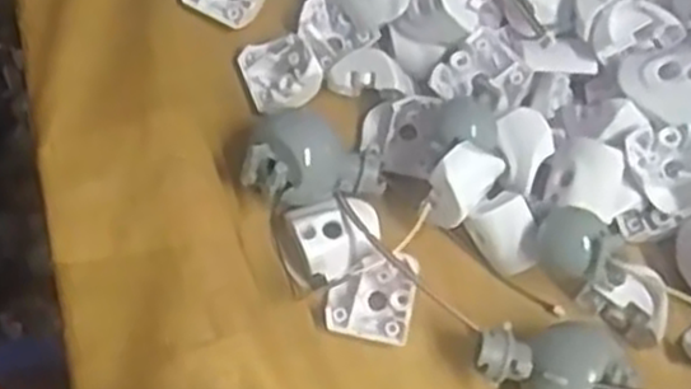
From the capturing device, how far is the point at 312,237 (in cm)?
35.3

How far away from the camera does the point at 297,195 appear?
35.0 cm

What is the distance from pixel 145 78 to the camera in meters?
0.391

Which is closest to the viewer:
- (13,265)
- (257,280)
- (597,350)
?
(597,350)

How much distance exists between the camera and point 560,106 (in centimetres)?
38.5

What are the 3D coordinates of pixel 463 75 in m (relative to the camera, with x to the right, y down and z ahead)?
(0.047, -0.047, 0.378)

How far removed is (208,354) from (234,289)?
2.6 centimetres

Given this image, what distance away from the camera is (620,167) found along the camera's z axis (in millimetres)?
360

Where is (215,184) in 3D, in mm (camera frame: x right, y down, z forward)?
(-51, -4, 371)

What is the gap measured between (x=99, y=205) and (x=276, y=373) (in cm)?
9.5

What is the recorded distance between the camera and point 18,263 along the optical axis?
0.591m

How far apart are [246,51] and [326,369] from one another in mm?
136

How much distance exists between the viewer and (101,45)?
39.7cm

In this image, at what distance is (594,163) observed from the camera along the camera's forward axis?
1.172 ft

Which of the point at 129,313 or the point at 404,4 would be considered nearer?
the point at 129,313

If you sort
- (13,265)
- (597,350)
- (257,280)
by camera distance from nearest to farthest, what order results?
(597,350)
(257,280)
(13,265)

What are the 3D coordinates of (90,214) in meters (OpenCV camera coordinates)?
(-0.098, 0.008, 0.363)

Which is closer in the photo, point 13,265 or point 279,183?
point 279,183

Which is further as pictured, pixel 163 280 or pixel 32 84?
pixel 32 84

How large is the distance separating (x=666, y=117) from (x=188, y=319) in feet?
0.636

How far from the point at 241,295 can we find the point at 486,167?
0.333 feet

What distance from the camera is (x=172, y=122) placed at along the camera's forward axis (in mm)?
382

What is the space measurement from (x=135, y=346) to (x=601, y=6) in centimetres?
21.7
